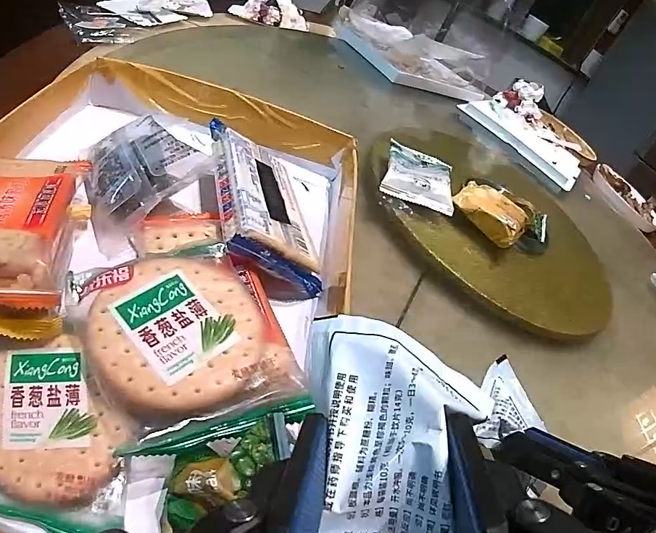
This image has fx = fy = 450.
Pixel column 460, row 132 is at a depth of 0.586 meters.
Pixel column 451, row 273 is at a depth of 0.335 meters.
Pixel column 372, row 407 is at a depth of 0.113 meters.
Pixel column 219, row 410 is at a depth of 0.145 meters.
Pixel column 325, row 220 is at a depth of 0.296 meters.
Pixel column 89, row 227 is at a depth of 0.216 meters.
